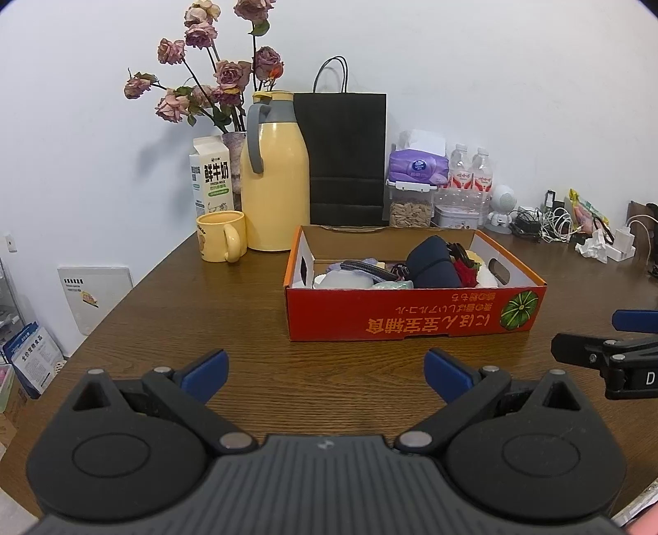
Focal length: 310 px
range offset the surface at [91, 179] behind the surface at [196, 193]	12.7 centimetres.
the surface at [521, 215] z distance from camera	75.0 centimetres.
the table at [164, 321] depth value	37.7 centimetres.
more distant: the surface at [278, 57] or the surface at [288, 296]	The surface at [278, 57].
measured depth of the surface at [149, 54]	61.1 centimetres.
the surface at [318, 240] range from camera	52.5 centimetres.
